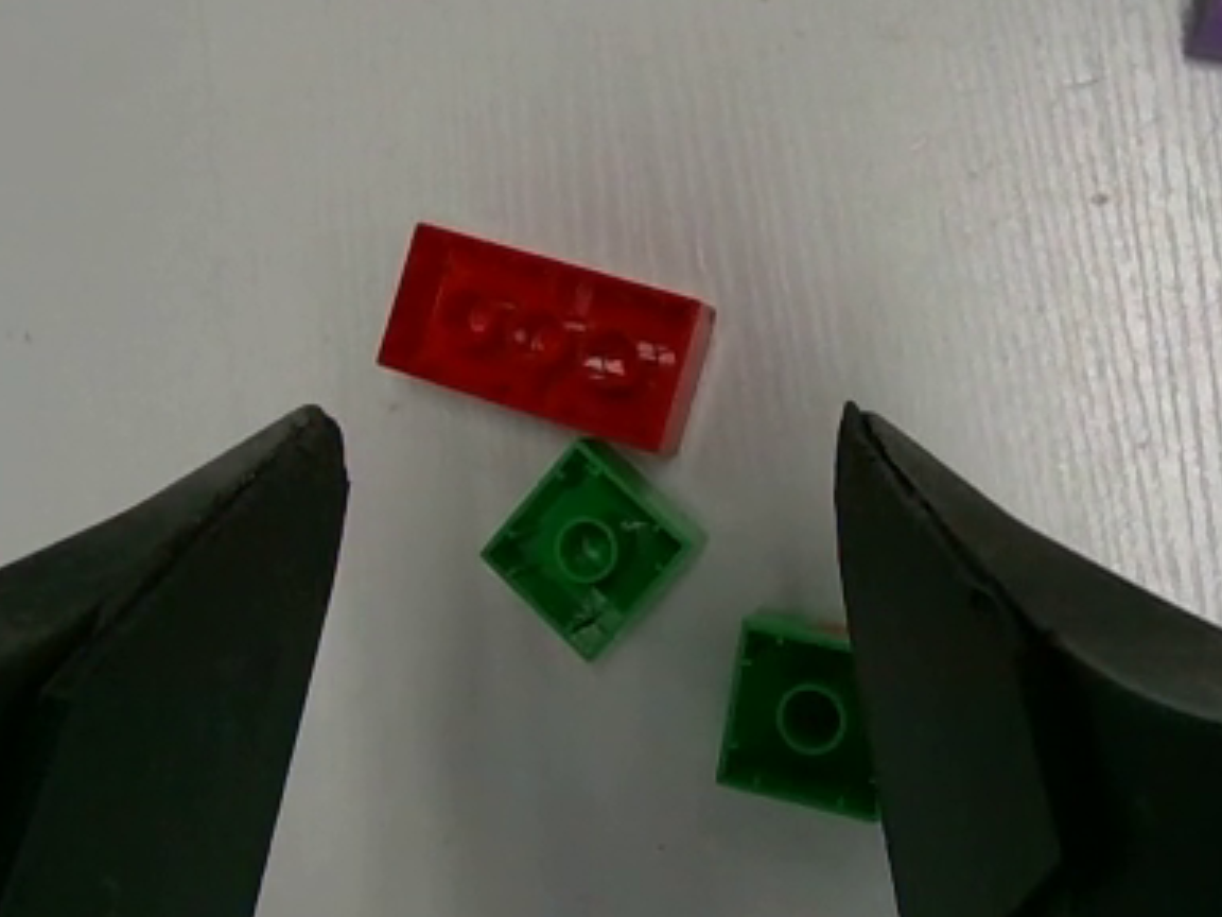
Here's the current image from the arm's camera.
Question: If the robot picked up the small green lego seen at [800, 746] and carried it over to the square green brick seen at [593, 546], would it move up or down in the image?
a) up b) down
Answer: a) up

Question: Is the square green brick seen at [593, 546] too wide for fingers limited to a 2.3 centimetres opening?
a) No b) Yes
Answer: b) Yes

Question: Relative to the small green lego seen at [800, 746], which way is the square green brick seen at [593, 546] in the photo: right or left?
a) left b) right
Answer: a) left

